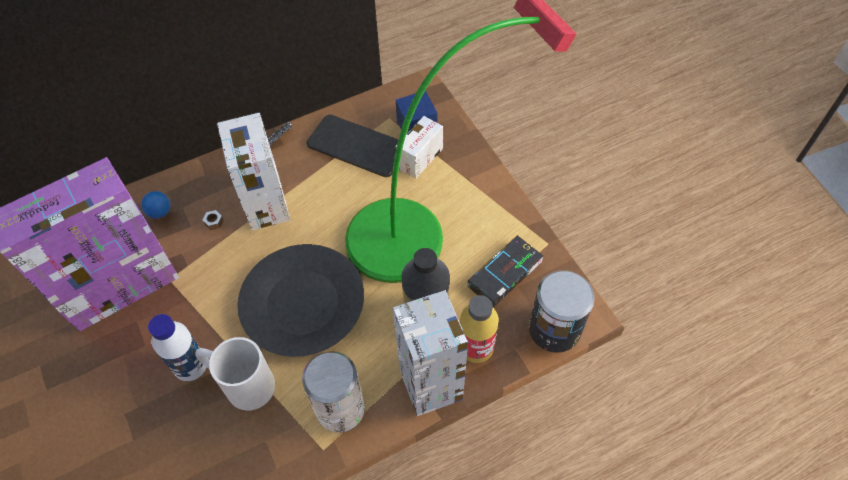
Tell me how far into the scene the box at (253, 171) sits, measured from the camera.
Answer: 102 centimeters
Say the depth of the phone at (354, 145).
Answer: 121 centimeters
the camera and the spot at pixel (452, 33) less than 390 centimeters apart?
Answer: yep
Could you estimate how much farther the spot at pixel (342, 284) is from the camera than the can at (334, 391)?
Answer: 20 centimeters
How far off is the spot at pixel (351, 144) from whoever took this picture?
Answer: 121 centimeters
what depth is the spot at pixel (177, 30) at
Answer: 132 centimeters
Roughly how far is the spot at pixel (452, 33) from the box at (253, 171) in the actual scene?
Answer: 176 centimeters
